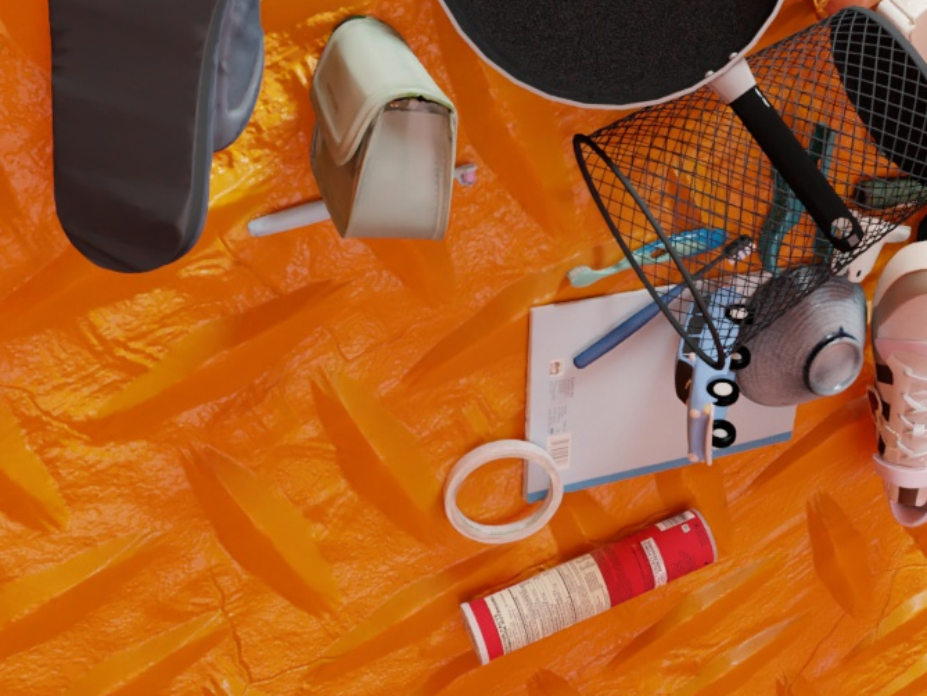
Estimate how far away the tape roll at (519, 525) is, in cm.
99.8
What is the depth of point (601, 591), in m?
1.044
